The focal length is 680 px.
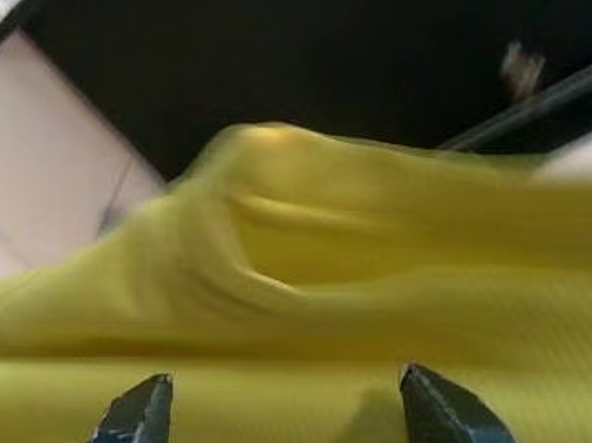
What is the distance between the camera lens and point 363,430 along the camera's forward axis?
0.350 ft

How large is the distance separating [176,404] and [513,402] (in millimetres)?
56

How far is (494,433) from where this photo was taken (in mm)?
86

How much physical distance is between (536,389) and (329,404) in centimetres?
3.3

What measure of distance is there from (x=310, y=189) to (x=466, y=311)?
0.03 meters

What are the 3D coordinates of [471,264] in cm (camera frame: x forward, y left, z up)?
(11.7, -3.0, -0.8)

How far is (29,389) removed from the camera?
124 millimetres

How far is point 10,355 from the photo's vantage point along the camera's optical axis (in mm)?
144

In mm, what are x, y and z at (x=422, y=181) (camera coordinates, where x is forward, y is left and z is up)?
(115, -21, 6)

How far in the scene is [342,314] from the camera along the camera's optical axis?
0.12 meters

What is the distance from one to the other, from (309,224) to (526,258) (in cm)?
3.7

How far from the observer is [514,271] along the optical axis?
0.12 meters

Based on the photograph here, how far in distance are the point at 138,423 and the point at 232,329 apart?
0.03m

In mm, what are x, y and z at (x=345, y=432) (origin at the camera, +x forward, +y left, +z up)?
(108, -8, -34)

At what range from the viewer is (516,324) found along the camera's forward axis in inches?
4.34

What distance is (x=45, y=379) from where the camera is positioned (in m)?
0.12

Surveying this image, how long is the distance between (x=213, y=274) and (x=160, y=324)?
0.048 feet

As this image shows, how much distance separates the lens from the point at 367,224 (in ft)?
0.39
